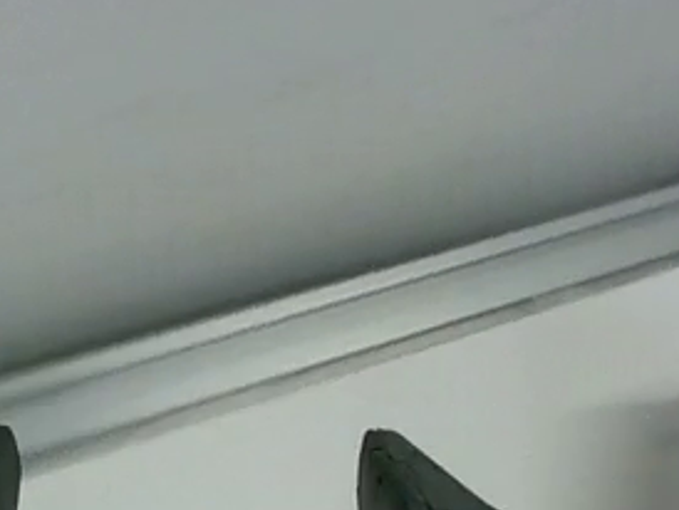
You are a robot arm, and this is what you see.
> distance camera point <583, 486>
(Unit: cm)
Around 44.9 centimetres
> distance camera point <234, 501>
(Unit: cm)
Around 41.4 centimetres
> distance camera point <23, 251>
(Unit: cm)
Around 41.6 centimetres
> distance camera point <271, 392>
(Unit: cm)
Around 44.4 centimetres
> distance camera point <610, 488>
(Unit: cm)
Around 45.2 centimetres
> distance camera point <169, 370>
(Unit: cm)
Around 45.0 centimetres
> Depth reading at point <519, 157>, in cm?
Around 51.0 centimetres
